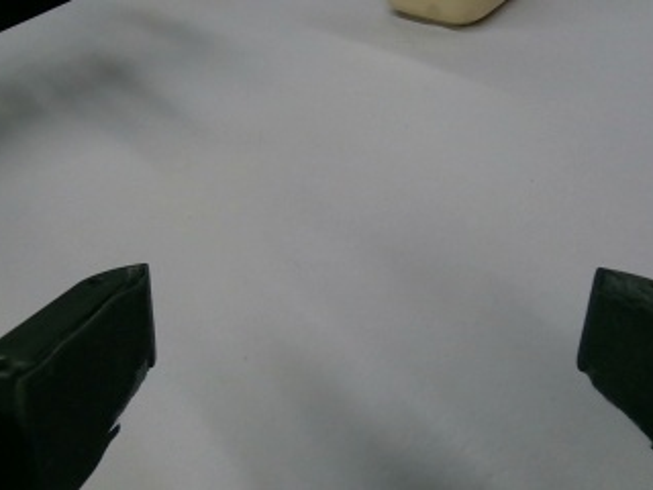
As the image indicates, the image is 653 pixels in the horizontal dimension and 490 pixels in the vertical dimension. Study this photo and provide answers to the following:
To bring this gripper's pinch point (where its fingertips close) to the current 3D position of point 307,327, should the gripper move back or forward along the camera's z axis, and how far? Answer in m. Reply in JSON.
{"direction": "forward", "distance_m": 0.061}

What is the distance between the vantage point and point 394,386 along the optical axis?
0.153 metres

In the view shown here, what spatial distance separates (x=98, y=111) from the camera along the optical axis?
0.320 meters

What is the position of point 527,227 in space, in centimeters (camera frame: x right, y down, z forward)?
(8.3, -0.7, 18.3)

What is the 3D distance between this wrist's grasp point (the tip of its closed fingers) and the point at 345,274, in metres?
0.074

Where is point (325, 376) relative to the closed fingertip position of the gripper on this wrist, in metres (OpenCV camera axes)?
(-0.008, 0.041, 0.047)

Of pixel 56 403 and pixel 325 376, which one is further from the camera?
pixel 325 376

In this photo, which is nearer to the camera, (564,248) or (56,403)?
(56,403)

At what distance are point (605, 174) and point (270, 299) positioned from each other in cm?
15.4

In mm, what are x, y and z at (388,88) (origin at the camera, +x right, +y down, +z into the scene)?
(37, -93, 265)

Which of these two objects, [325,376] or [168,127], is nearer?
[325,376]

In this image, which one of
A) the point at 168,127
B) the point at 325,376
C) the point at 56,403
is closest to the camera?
the point at 56,403

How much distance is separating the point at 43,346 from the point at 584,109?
0.804ft

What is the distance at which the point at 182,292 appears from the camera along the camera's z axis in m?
0.198

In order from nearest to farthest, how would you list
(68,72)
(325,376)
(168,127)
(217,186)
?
(325,376)
(217,186)
(168,127)
(68,72)

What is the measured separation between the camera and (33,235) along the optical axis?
24.5 cm

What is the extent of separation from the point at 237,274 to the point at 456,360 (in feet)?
0.324

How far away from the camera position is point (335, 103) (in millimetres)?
267

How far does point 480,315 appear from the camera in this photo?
0.535 ft

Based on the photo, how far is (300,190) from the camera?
0.736ft

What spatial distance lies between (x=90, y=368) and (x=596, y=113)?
0.240 meters

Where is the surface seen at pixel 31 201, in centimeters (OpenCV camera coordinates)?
(-18.0, -2.7, 26.6)

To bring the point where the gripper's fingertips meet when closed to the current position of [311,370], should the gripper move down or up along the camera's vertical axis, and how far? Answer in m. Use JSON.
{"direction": "down", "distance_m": 0.039}

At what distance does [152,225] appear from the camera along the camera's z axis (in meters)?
0.230

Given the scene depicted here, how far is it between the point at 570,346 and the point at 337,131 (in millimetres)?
158

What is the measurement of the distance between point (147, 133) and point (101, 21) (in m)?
0.238

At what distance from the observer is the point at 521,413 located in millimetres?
139
